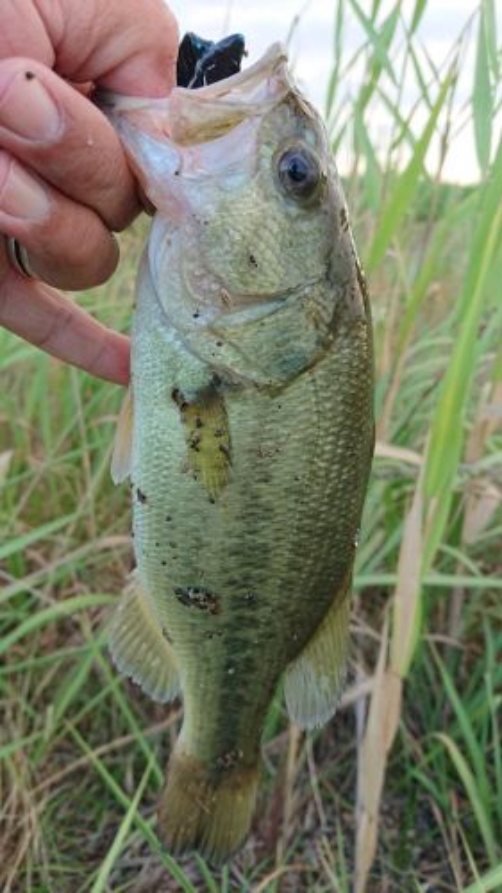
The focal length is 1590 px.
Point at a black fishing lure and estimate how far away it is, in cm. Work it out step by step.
Pixel: (208, 59)
Endpoints: (177, 70), (243, 47)
Apparent size = sqrt((243 - 177)**2 + (70 - 47)**2) = 70 px
Real size ~ 2.2 cm
Depth = focal length * real size / apparent size = 1590 * 2.2 / 70 = 50.0 cm
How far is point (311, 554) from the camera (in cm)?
51.4
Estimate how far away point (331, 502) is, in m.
0.510
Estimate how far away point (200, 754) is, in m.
0.552
